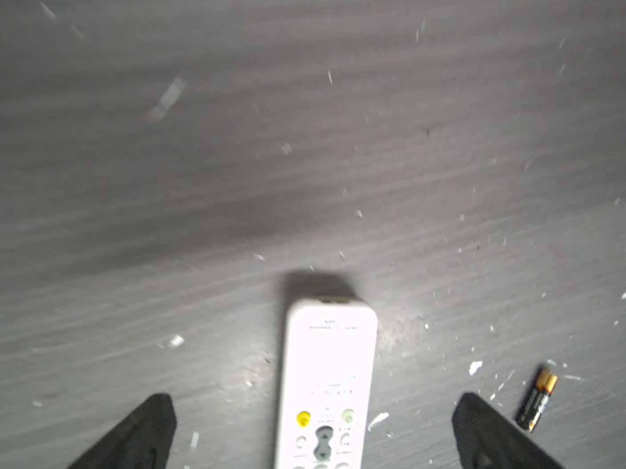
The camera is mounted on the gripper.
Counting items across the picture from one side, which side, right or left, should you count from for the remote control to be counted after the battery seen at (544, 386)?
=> Right.
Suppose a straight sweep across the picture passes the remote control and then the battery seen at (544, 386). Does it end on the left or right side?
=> Right.
